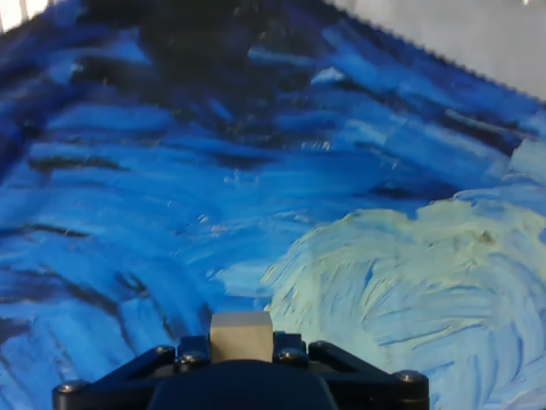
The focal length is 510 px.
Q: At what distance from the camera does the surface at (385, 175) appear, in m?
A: approx. 0.347 m
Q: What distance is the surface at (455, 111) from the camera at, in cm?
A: approx. 34.4 cm
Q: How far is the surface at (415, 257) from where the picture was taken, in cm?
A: approx. 35.6 cm
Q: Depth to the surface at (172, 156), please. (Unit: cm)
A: approx. 33.8 cm
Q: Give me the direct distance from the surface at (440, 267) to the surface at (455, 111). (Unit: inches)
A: approx. 4.1 in
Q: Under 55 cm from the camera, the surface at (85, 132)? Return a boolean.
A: true
